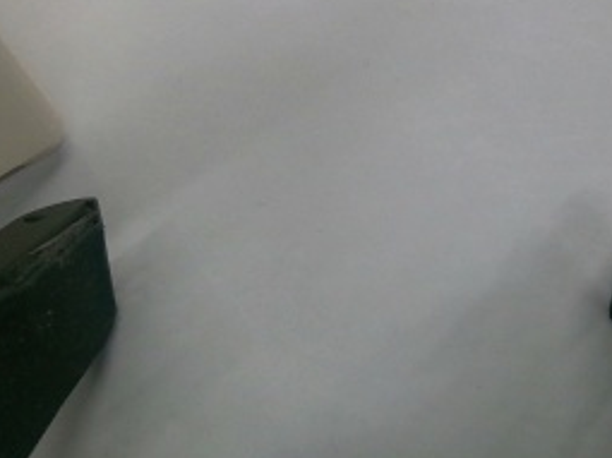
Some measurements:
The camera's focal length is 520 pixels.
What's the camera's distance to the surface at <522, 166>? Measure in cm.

11.0

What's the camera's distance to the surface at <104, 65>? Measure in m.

0.121

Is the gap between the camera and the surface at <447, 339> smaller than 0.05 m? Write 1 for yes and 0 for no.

0

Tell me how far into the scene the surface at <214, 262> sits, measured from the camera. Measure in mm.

102

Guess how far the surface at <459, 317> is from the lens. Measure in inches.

3.8

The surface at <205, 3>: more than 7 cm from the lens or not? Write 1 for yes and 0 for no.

1

